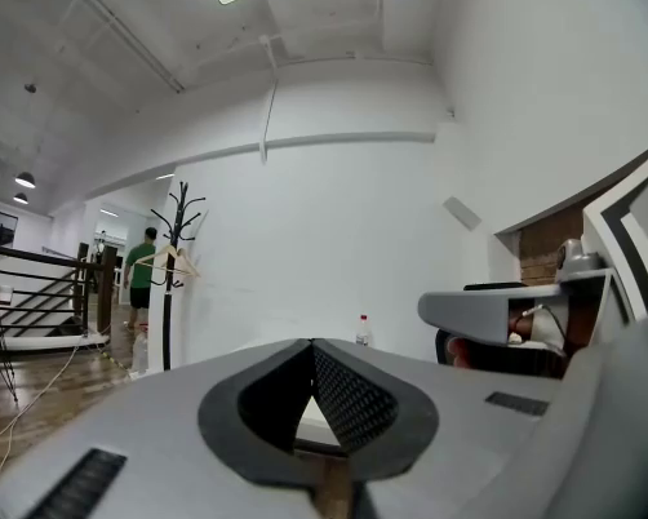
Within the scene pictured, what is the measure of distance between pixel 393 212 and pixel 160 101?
3807 millimetres

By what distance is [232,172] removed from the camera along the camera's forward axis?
1451 mm

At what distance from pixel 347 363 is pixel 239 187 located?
1624 millimetres

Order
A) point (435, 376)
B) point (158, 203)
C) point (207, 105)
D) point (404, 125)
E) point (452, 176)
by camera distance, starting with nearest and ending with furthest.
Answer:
1. point (435, 376)
2. point (452, 176)
3. point (404, 125)
4. point (207, 105)
5. point (158, 203)

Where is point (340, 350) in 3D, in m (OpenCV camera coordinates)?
(0.009, 0.047, 0.097)

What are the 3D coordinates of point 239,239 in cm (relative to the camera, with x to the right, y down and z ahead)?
(-62.4, -14.1, 135.1)

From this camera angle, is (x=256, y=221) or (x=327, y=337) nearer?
(x=327, y=337)

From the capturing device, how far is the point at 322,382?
9.9 cm

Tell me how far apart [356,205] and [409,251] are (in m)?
0.436

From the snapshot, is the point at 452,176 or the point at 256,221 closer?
the point at 452,176

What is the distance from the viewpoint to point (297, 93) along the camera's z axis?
1.379 metres

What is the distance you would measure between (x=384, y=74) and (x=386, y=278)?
5.771 ft

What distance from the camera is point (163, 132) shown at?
1.706m

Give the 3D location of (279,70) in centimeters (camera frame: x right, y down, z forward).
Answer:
(-45.0, -200.6, 147.8)

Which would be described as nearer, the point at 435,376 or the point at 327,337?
the point at 435,376

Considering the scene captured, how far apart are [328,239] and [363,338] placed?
619 mm

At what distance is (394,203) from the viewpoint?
1.181 metres

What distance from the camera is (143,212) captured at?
82.12 inches

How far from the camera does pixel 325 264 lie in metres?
1.209

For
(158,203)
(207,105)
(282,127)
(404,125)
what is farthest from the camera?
(158,203)

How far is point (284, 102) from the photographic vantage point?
138.9cm

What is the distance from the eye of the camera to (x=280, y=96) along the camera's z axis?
141.0cm

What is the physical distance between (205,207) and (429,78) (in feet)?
7.553
